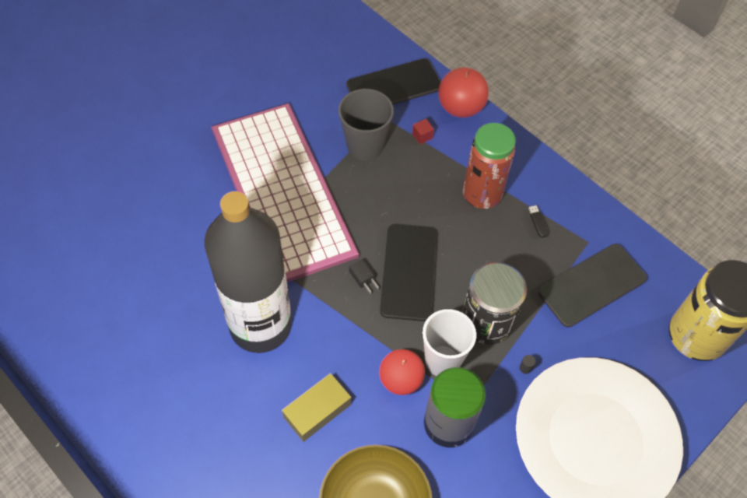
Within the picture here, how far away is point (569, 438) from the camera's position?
1119mm

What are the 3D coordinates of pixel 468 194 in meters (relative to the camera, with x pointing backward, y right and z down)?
(-1.282, 0.142, -0.082)

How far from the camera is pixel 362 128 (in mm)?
1355

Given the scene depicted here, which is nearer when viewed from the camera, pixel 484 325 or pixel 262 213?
pixel 262 213

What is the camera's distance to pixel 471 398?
3.343ft

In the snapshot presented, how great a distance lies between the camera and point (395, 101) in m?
1.390

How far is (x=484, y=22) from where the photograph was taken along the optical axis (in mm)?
2446

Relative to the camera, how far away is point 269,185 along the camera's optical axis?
129.0 cm

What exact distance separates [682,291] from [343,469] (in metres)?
0.556

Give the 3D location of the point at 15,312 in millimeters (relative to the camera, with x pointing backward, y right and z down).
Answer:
(-1195, -501, 89)

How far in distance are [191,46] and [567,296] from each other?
753 millimetres

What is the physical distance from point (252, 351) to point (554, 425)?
41.7 cm

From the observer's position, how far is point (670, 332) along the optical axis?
1191 millimetres

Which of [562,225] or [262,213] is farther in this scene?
[562,225]

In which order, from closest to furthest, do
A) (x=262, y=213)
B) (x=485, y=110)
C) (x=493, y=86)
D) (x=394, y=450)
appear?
(x=262, y=213) < (x=394, y=450) < (x=485, y=110) < (x=493, y=86)

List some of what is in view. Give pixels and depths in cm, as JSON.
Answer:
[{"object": "jar", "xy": [712, 313], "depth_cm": 107.6}, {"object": "cup", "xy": [447, 340], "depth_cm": 116.5}]

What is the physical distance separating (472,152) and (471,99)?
0.158 meters

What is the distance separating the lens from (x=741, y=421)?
6.129 feet
